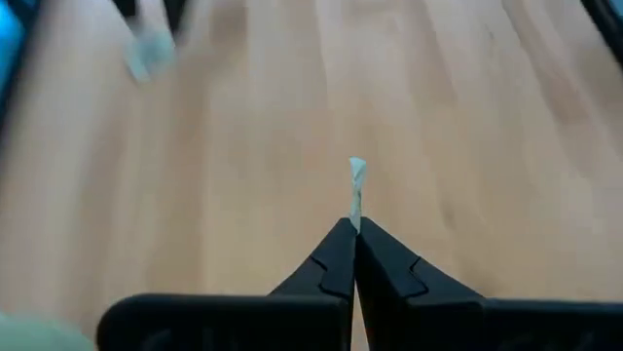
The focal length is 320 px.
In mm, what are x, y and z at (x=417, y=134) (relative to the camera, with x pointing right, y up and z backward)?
(110, 48, -338)

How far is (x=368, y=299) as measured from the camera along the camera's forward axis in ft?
0.273

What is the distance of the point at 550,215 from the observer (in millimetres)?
293

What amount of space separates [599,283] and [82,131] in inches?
21.74

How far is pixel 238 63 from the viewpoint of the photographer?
1.298 feet

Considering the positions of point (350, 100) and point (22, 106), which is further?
point (22, 106)

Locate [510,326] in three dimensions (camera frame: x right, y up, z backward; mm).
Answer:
(22, -17, -35)

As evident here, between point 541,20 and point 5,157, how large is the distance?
2.186 feet

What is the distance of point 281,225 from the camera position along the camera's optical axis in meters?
0.309

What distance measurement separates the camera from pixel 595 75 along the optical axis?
0.351 meters

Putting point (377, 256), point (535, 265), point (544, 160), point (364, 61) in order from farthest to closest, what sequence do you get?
point (364, 61)
point (544, 160)
point (535, 265)
point (377, 256)

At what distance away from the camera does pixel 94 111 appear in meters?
0.382

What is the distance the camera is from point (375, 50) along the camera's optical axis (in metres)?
0.389

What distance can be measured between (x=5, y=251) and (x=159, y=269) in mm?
168

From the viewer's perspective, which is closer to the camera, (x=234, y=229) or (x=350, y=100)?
(x=234, y=229)

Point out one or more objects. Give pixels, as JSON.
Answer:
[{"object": "packet", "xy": [355, 185]}]

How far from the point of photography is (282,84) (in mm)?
378

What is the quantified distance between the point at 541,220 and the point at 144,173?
405 mm
